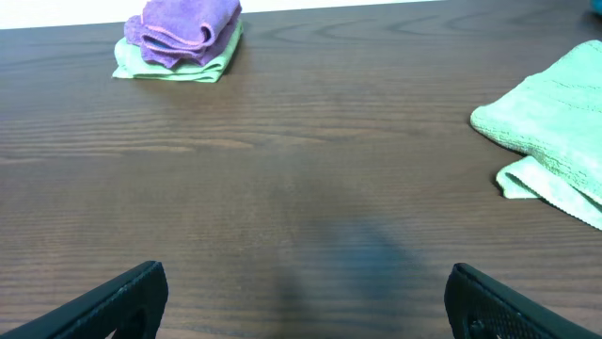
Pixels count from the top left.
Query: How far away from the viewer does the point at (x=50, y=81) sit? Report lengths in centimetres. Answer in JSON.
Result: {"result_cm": 41.8}
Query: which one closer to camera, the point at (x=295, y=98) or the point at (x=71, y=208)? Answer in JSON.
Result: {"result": "point at (x=71, y=208)"}
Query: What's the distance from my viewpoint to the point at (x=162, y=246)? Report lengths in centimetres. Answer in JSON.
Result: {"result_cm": 24.4}
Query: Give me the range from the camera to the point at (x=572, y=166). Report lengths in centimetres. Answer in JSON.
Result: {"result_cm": 26.4}
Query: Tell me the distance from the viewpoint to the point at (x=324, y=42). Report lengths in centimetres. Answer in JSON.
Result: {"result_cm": 46.1}
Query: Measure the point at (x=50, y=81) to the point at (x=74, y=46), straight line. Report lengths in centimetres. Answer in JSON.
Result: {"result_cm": 10.4}
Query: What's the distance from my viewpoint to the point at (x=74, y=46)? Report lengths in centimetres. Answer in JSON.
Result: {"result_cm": 48.6}
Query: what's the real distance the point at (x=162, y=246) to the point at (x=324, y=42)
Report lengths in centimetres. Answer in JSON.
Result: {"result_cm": 36.4}
